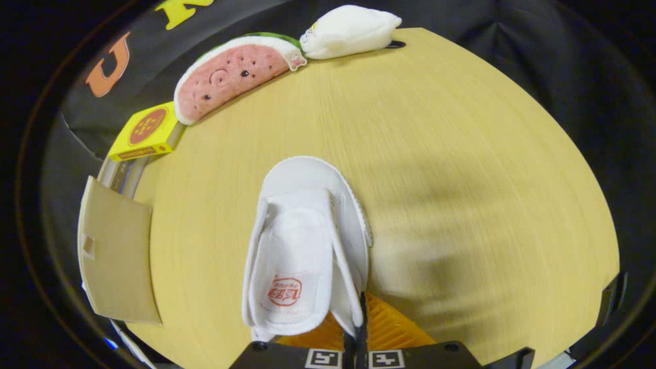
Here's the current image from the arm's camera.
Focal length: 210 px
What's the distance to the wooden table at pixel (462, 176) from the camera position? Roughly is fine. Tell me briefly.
18 cm from the camera.
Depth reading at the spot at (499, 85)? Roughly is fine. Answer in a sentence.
I'd estimate 23 cm.
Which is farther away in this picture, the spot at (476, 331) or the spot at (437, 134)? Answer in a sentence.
That's the spot at (437, 134).
